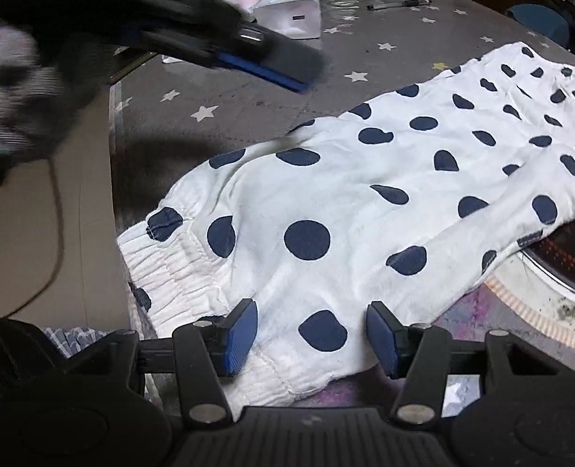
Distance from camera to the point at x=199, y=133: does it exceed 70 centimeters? No.
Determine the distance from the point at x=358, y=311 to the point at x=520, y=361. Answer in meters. 0.091
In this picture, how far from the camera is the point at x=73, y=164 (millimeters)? 1419
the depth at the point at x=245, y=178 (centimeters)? 19.0
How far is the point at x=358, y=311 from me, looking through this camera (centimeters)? 15.6
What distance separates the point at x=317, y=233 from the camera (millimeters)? 174
